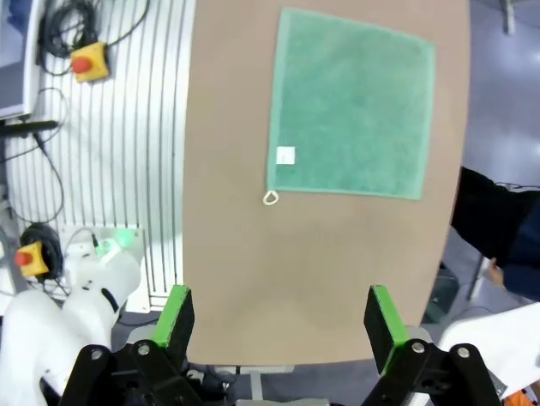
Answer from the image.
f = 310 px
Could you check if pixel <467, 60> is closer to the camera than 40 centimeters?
No.
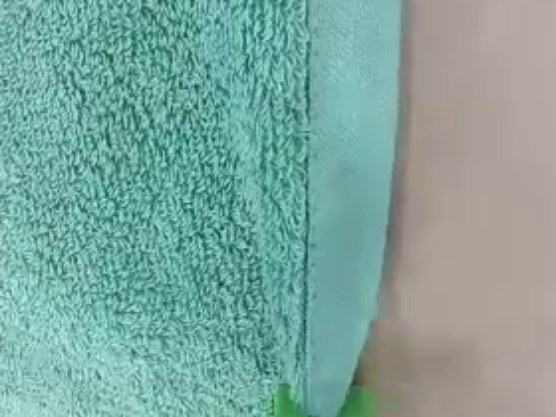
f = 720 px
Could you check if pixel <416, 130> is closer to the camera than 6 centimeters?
No.
